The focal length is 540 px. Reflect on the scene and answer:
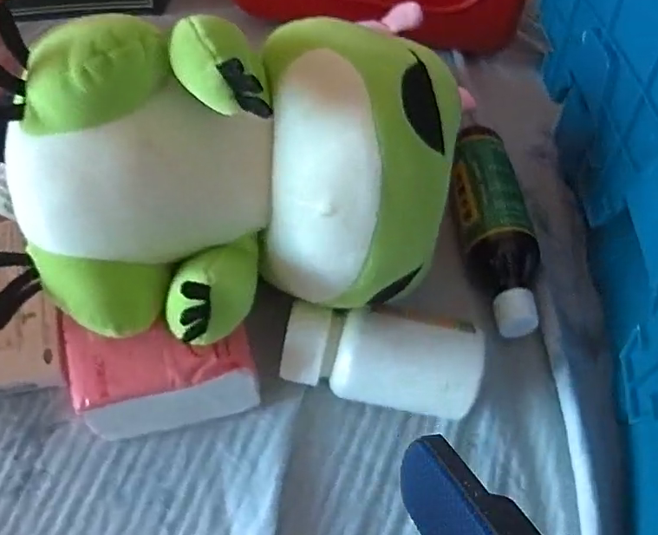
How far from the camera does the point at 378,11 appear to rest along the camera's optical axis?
455mm

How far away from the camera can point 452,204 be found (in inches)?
14.13

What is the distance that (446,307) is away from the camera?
32.8cm

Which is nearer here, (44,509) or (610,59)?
(44,509)

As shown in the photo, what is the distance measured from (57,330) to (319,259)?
0.153 m

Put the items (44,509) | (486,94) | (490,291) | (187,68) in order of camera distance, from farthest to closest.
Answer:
(486,94) > (490,291) > (44,509) > (187,68)

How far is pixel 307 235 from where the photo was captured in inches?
8.50

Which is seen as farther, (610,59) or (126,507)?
(610,59)

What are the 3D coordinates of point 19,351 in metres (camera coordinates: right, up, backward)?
(-0.164, -0.046, -0.250)

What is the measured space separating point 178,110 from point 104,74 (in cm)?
3.1

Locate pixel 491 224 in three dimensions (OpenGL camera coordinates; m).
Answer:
(0.102, 0.026, -0.320)

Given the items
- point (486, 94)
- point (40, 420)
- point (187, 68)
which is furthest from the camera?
point (486, 94)

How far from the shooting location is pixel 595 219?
0.288m

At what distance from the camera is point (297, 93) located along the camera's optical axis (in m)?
0.199

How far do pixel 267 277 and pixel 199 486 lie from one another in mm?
109

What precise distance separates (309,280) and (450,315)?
0.128m

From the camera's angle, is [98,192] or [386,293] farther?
[386,293]

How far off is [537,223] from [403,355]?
0.196m

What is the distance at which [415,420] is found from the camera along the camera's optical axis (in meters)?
0.283

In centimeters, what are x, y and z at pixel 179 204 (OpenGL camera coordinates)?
(-5.7, 2.4, -19.7)

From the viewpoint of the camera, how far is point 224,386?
23.9 centimetres

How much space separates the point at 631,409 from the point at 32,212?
0.289 metres

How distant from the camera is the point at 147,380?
0.224m
